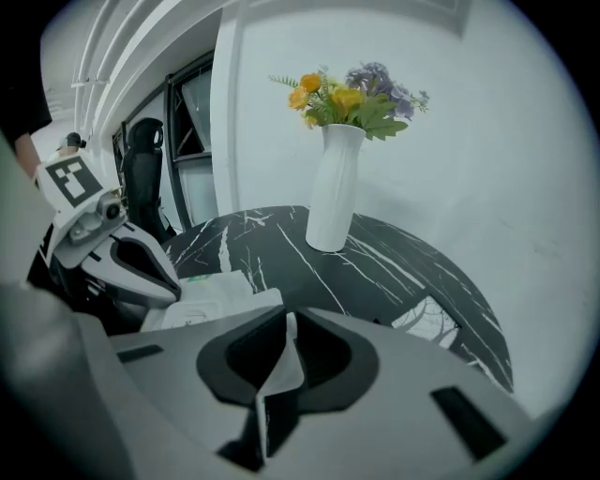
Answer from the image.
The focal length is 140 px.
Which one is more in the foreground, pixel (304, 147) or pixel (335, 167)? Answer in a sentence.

In the comparison between pixel (304, 147) and pixel (335, 167), the closer to the camera is pixel (335, 167).

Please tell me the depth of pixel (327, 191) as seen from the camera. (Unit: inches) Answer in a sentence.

In camera coordinates, pixel (327, 191) has a depth of 9.5 in.

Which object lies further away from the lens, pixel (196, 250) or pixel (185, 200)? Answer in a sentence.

Between pixel (196, 250) and pixel (185, 200), the object deeper in the scene is pixel (185, 200).

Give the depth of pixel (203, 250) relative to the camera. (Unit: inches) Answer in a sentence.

In this image, the depth of pixel (203, 250) is roughly 10.5 in.

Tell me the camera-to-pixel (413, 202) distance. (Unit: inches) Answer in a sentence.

Pixel (413, 202) lies at roughly 17.0 in from the camera.

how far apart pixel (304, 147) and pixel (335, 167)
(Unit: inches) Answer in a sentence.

Measured point to point, pixel (304, 147) and pixel (335, 167) are 13.6 in apart.

